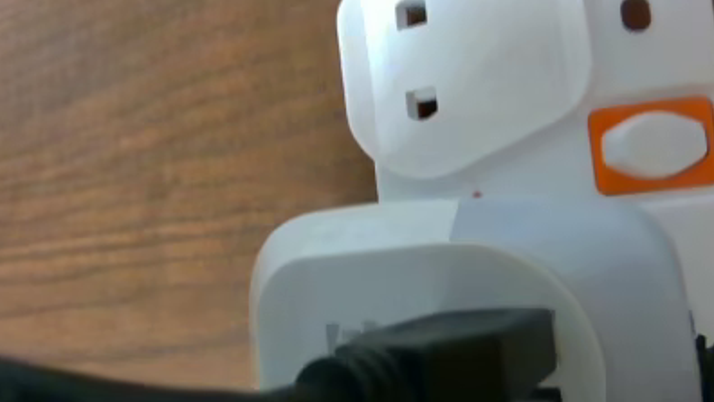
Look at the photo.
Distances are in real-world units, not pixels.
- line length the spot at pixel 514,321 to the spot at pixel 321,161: 0.100 m
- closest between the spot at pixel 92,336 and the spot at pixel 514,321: the spot at pixel 514,321
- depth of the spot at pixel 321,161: 0.156 m
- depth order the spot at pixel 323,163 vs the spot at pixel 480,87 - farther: the spot at pixel 323,163
